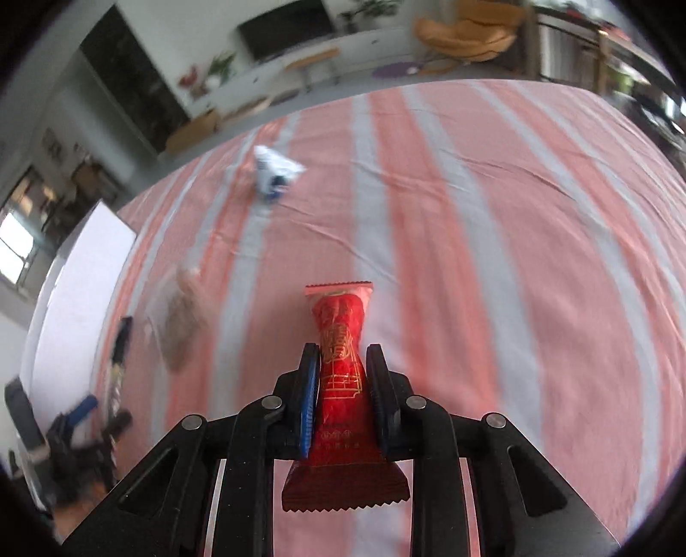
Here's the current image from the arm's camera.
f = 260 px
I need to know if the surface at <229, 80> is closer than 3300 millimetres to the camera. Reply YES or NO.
YES.

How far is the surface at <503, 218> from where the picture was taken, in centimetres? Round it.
17 centimetres.

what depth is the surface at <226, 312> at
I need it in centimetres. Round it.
20 centimetres.

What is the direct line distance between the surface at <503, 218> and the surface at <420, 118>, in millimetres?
186 millimetres.

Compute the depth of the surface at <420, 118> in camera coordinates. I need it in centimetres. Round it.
27 centimetres.

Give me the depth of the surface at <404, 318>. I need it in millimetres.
157 millimetres.

